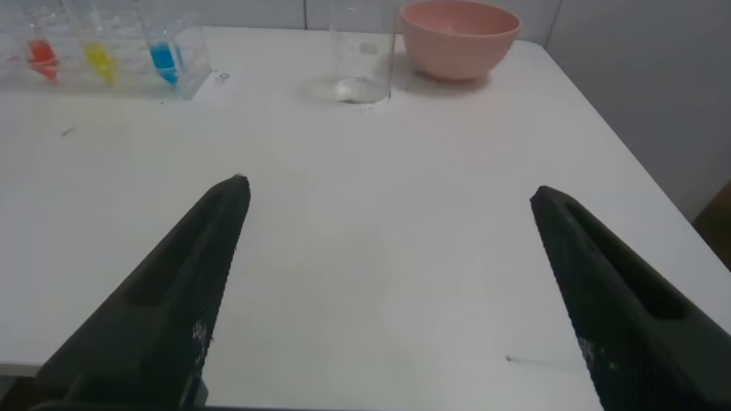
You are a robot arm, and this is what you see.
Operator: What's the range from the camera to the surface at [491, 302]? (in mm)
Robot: 256mm
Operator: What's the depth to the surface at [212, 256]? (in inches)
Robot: 3.6in
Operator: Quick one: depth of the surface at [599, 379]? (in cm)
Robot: 8.7cm
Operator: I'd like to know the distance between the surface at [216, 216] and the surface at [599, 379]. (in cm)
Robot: 10.0cm
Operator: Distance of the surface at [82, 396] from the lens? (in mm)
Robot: 59mm
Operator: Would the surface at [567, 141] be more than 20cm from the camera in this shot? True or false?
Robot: true
